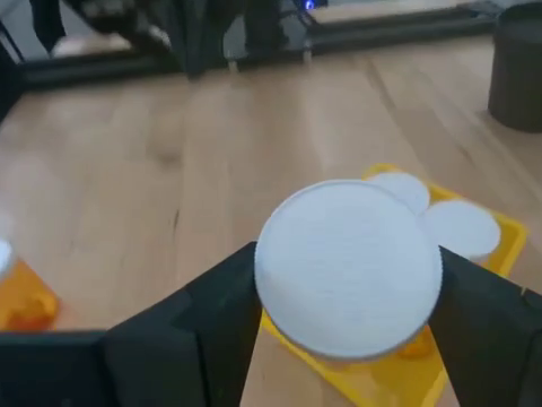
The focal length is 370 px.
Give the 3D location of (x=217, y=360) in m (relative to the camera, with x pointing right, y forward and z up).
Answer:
(-0.010, 0.069, -0.029)

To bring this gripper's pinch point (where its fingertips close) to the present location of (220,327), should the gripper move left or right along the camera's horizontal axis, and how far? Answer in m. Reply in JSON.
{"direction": "left", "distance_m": 0.030}

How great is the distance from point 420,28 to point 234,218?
17.11 inches

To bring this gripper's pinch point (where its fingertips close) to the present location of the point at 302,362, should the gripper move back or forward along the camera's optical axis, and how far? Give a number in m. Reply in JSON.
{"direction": "forward", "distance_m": 0.132}

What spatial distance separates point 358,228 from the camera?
9.6 cm

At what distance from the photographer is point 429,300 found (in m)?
0.083

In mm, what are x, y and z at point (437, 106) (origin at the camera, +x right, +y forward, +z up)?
(200, 422, 116)

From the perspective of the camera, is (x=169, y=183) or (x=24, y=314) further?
(x=169, y=183)

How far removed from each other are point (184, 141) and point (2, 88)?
29.1 cm

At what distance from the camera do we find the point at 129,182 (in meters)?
0.387

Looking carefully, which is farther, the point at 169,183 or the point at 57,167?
the point at 57,167

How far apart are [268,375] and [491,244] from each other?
0.161 meters

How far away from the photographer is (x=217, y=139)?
423mm

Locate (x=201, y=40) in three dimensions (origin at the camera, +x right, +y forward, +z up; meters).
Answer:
(-0.049, 0.267, 0.117)

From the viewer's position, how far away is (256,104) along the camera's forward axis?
46.8cm

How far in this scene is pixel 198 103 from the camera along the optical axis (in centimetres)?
48.5

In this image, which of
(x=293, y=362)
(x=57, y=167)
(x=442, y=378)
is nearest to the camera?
(x=442, y=378)

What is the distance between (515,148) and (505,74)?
0.252 feet

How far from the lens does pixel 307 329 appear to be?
3.35 inches

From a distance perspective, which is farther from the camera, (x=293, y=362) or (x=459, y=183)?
(x=459, y=183)

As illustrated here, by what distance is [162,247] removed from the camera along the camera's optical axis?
0.322 m

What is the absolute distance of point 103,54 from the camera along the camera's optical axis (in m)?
0.563

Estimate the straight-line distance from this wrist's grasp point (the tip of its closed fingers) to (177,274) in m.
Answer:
0.219

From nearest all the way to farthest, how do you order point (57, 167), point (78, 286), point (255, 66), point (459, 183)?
point (78, 286) < point (459, 183) < point (57, 167) < point (255, 66)

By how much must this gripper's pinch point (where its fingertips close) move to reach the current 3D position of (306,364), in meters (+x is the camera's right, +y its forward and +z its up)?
(0.003, 0.130, -0.087)

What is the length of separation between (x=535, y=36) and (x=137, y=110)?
46.1 centimetres

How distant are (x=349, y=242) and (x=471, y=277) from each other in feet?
0.098
